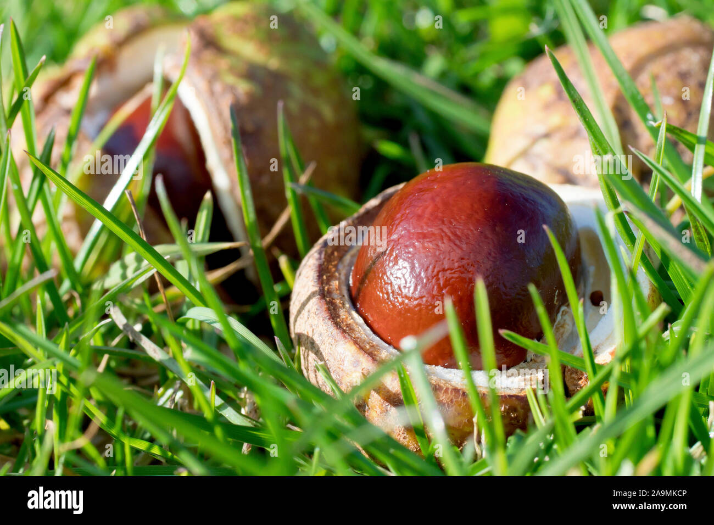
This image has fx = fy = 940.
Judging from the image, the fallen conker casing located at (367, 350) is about 51 millimetres long.
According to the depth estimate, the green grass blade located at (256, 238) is 152 millimetres from the camera.
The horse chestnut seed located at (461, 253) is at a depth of 124 millimetres.
